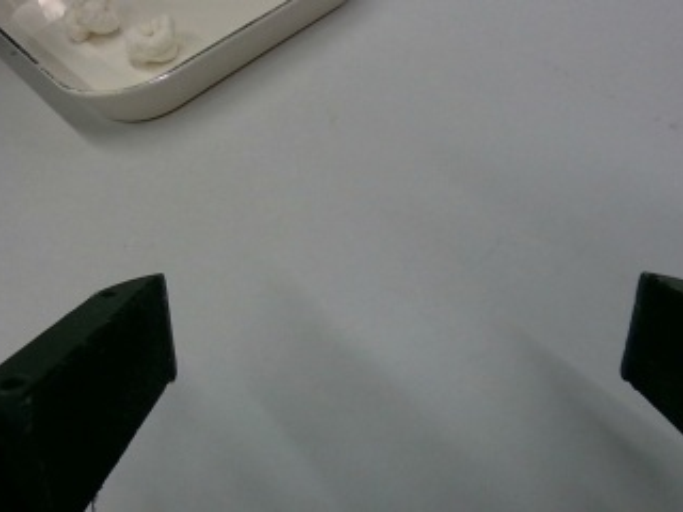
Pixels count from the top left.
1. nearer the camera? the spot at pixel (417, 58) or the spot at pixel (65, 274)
The spot at pixel (65, 274).
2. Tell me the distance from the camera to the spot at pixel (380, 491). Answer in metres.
0.102 meters.
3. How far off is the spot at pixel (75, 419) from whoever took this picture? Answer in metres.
0.063 meters.
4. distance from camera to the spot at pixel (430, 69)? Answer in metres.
0.182 meters.
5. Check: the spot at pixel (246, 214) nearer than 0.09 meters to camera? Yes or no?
No.
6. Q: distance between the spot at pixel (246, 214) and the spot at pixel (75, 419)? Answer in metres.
0.094 meters.
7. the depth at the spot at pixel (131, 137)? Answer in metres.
0.177 meters.
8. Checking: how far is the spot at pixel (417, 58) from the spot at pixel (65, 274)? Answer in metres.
0.150 meters.
